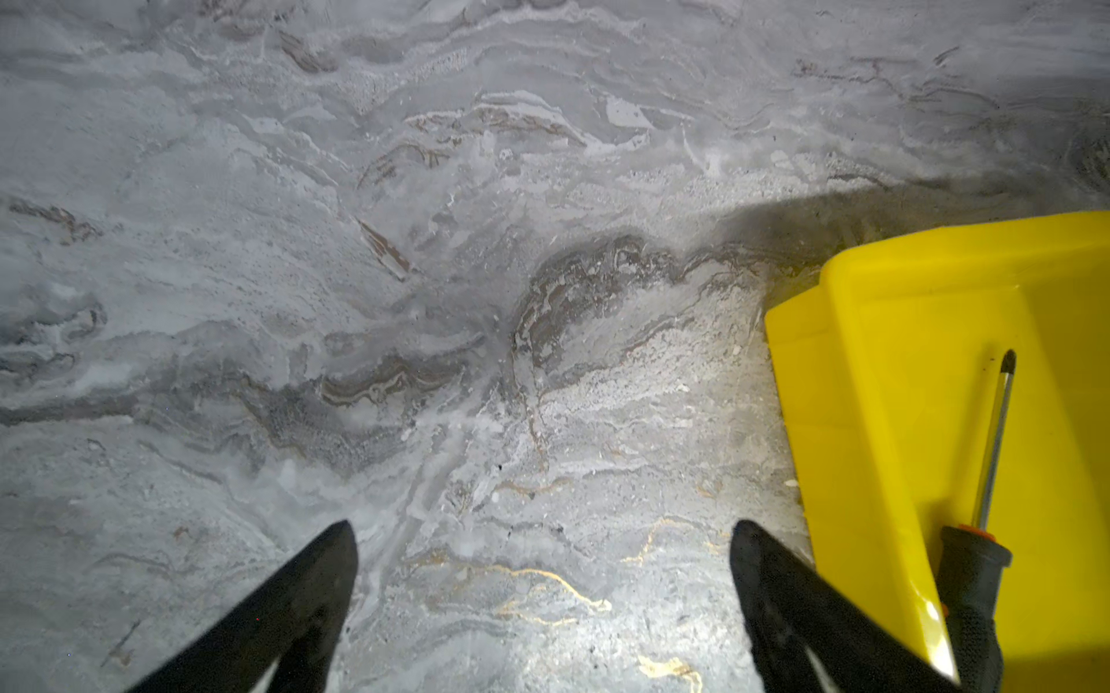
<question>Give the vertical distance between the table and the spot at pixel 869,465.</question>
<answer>0.064 m</answer>
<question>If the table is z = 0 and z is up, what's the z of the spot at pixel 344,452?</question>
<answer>0.000 m</answer>
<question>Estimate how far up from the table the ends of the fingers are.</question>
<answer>0.136 m</answer>
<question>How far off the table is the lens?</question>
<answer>0.238 m</answer>
